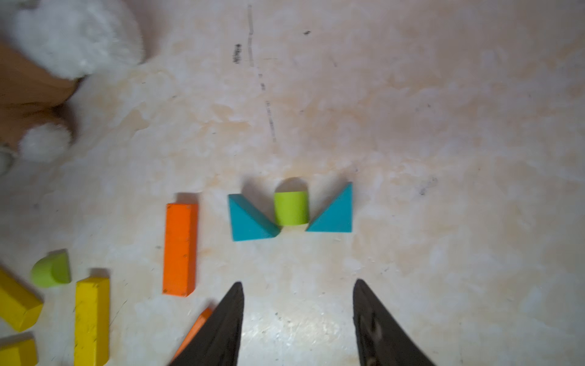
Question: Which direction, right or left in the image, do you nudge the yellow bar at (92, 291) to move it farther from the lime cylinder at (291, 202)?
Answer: Left.

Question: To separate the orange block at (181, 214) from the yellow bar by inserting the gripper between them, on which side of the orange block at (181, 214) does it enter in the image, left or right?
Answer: Left.

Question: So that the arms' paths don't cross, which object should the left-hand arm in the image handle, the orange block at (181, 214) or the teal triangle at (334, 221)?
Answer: The orange block.

